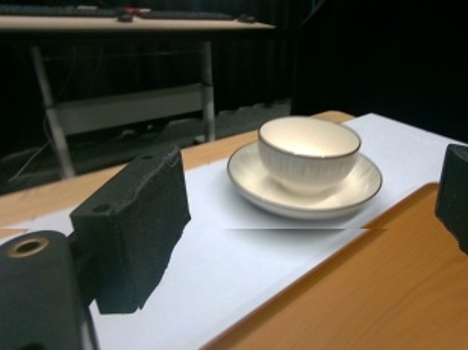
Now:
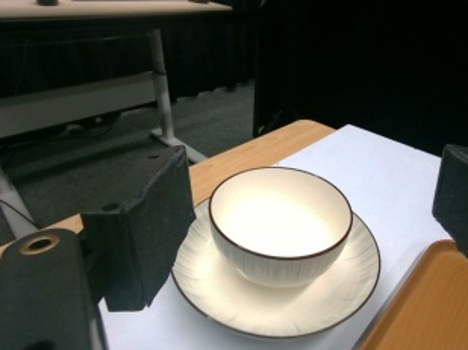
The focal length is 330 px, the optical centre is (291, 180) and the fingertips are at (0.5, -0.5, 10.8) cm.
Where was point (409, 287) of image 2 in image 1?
[404, 204]
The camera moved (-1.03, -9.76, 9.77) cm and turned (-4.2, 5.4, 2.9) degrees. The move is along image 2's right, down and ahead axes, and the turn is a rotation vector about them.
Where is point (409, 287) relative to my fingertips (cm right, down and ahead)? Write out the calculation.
In image 1: (404, 204)
Lens distortion: small
With the camera's turn undone = (404, 204) rotated by (4.2, -5.4, -2.9) degrees = (370, 175)
Parallax in y = 175 - 287 = -112 px
Pixels from centre = 175 - 180 = -5 px
Depth = (focal length · move down - pixels from centre · move ahead) / parallax = (330 · (-9.76) - (-5) · 9.77) / (-112) = (-3220.8 - (-48.85)) / (-112) = -3171.95 / (-112) = 28.3 cm
Right of the camera = (x - centre x) · depth / focal length = (409 - 291) · 28.3 / 330 = 10.1 cm
Down from the camera = (y - centre y) · depth / focal length = (287 - 180) · 28.3 / 330 = 9.2 cm
From the fingertips = (right, down, depth) - fingertips = (10.1, 9.2, 28.3) - (0.5, -0.5, 10.8) = (9.6, 9.7, 17.5) cm
If I closed now, would that point be between the fingertips? no
